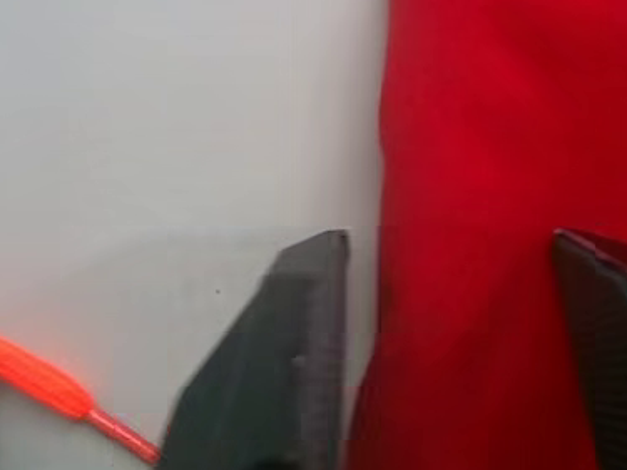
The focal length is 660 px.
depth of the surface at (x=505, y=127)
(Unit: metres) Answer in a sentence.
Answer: The surface at (x=505, y=127) lies at roughly 0.098 metres from the camera.
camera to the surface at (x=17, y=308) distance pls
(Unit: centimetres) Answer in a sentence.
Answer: From the lens, the surface at (x=17, y=308) is about 10.4 centimetres away.
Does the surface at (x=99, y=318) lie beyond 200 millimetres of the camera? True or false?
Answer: false
